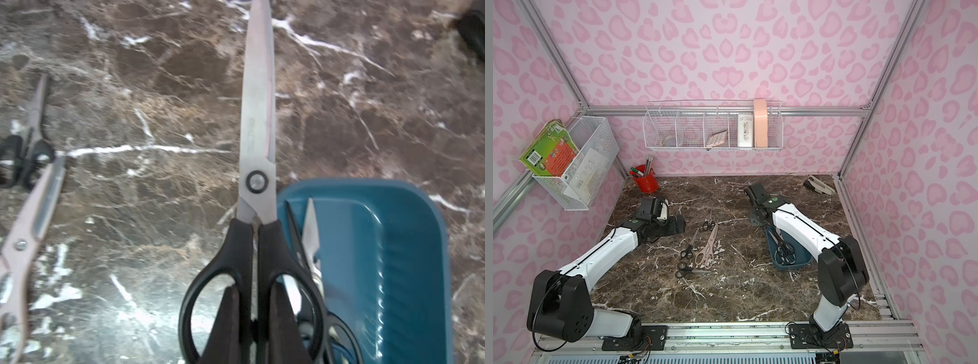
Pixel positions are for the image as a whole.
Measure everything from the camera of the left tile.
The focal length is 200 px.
[INFO] the storage box at (x=398, y=237) camera depth (mm): 213
[INFO] closer to viewer the spot at (x=246, y=131) vs the spot at (x=199, y=50): spot at (x=246, y=131)
[INFO] depth reading for the spot at (x=462, y=108) (mm): 255
[INFO] closest to lens, the spot at (x=274, y=297) or the spot at (x=395, y=247): spot at (x=274, y=297)
[INFO] viewer distance to the spot at (x=140, y=33) (mm): 232
[INFO] the spot at (x=53, y=205) depth (from camera) (mm): 214
